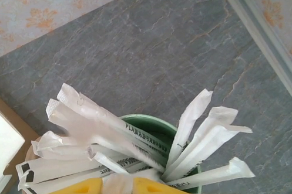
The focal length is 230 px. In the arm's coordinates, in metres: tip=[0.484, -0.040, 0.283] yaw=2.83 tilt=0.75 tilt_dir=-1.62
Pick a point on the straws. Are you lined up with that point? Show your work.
Straws: at (102, 132)
Going straight down, the gripper lands at: (159, 169)
Gap right in the picture ≈ -0.026 m
Gap up in the picture ≈ 0.031 m
Picture right, in the arm's axes = (cos(yaw), sin(yaw)) = (cos(2.83), sin(2.83)) = (-0.952, 0.307)
Picture up, in the arm's axes = (-sin(yaw), cos(yaw)) = (-0.307, -0.952)
Move = gap right * picture right + gap up * picture up = -0.026 * (-0.952, 0.307) + 0.031 * (-0.307, -0.952) = (0.015, -0.037) m
New position = tip + move = (0.484, -0.040) + (0.015, -0.037) = (0.499, -0.077) m
Length of the move = sqrt(0.015^2 + (-0.037)^2) = 0.040 m
Lined up (within 0.02 m)? 0.040 >= 0.02, so no
